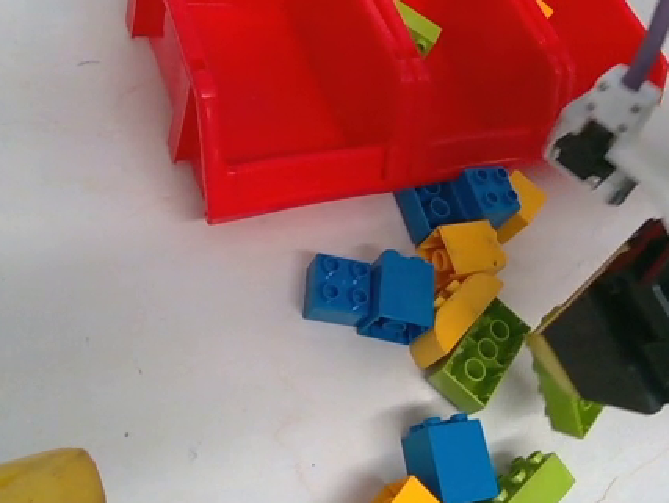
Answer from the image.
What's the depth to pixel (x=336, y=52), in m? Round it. 0.38
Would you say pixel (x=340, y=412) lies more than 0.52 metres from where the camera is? no
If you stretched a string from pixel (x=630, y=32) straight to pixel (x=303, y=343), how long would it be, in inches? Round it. 14
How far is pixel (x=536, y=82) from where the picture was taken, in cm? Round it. 40
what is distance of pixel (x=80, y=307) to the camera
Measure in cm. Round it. 30
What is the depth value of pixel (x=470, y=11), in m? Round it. 0.44
